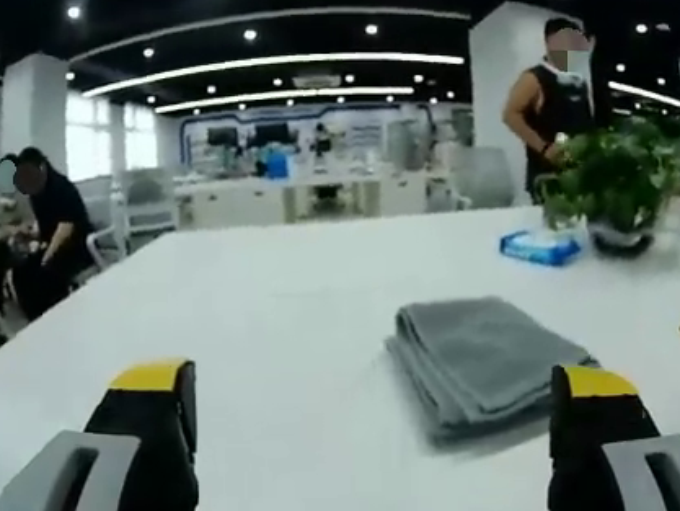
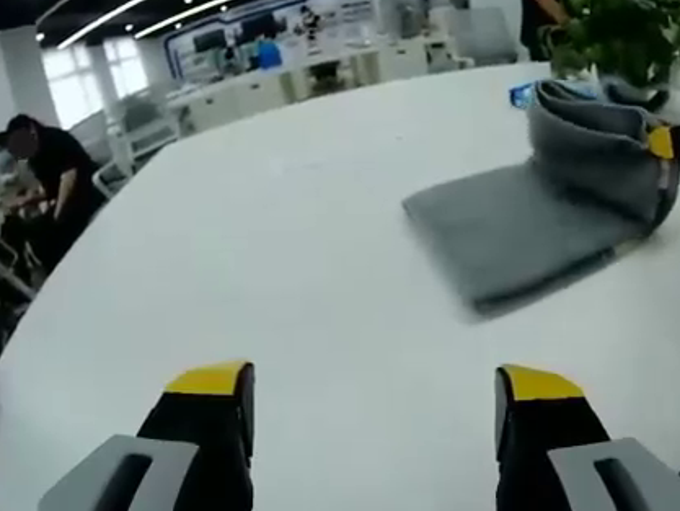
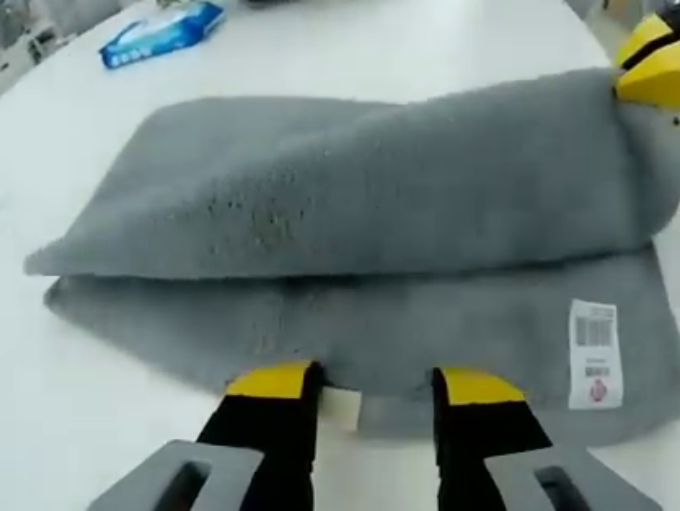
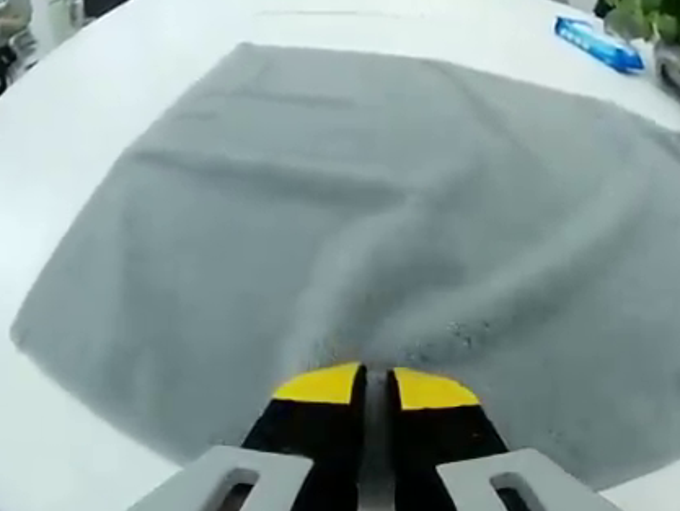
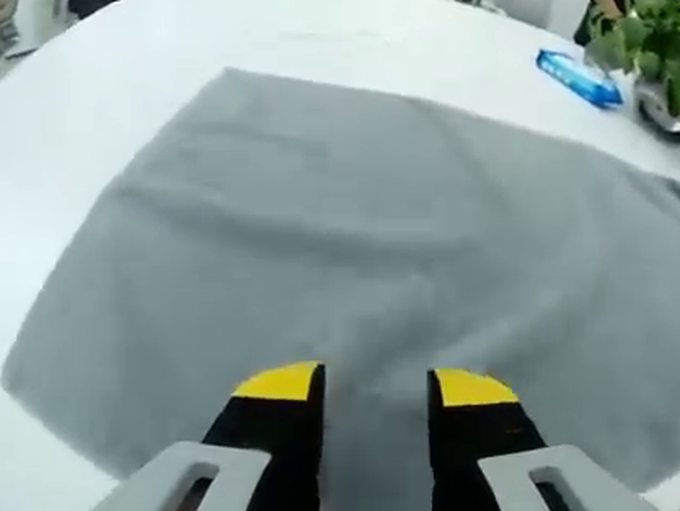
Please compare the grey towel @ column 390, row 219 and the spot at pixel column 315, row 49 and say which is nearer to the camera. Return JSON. {"answer": "grey towel @ column 390, row 219"}
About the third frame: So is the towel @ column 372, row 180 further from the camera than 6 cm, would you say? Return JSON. {"answer": true}
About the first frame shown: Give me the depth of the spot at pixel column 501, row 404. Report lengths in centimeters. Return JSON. {"answer_cm": 23.9}
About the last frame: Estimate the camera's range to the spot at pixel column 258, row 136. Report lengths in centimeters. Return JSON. {"answer_cm": 24.5}
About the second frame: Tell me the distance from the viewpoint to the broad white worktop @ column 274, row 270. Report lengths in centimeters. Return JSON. {"answer_cm": 34.9}
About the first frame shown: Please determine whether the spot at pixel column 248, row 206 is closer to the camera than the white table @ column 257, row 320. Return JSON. {"answer": false}
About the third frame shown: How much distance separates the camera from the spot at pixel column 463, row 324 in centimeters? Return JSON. {"answer_cm": 12.9}
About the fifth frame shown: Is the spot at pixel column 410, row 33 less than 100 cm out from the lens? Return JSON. {"answer": true}
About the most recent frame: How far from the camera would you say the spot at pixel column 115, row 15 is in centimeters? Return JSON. {"answer_cm": 48.1}
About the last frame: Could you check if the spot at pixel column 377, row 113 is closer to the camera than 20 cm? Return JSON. {"answer": false}
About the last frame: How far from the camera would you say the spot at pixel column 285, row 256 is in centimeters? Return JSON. {"answer_cm": 18.3}
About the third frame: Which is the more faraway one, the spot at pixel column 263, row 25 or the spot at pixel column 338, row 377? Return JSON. {"answer": "spot at pixel column 263, row 25"}
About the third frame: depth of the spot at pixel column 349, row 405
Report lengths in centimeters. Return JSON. {"answer_cm": 11.9}
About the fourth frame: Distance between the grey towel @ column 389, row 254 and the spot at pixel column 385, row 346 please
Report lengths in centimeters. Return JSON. {"answer_cm": 4.5}
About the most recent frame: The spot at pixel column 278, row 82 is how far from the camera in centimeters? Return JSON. {"answer_cm": 30.4}
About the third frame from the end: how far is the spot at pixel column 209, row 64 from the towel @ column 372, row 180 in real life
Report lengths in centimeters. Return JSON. {"answer_cm": 29.0}
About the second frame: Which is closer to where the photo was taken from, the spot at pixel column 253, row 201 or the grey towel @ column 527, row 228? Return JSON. {"answer": "grey towel @ column 527, row 228"}
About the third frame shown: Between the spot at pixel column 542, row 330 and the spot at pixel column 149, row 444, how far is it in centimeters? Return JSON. {"answer_cm": 16.9}
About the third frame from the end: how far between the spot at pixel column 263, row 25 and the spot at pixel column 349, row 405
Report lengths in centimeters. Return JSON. {"answer_cm": 44.2}
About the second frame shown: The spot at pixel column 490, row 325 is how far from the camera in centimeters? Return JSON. {"answer_cm": 23.2}
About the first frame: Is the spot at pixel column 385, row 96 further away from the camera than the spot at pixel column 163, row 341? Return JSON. {"answer": true}
